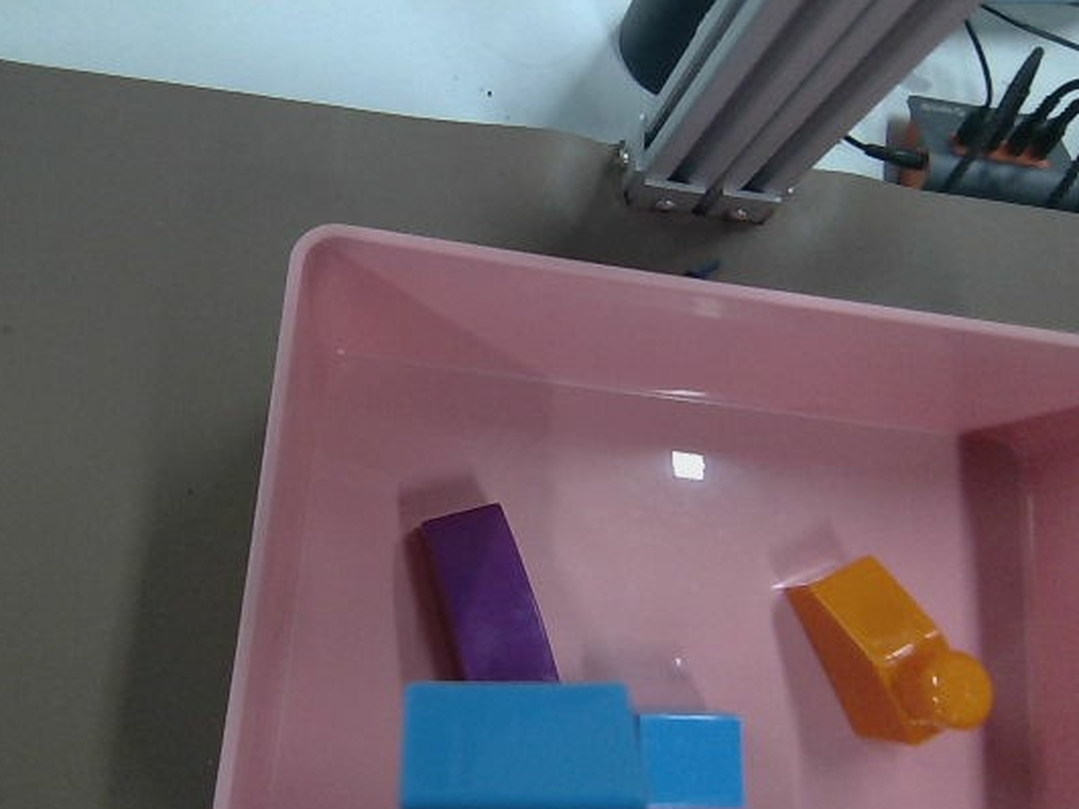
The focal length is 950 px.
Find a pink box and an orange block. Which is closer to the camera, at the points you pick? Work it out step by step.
Pink box: pixel (691, 446), depth ~ 39.7 cm
Orange block: pixel (903, 686), depth ~ 33.8 cm
Depths: 33.8 < 39.7
Closer to the camera: orange block
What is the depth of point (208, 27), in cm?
53.6
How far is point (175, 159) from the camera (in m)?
0.401
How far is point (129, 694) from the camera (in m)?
0.352
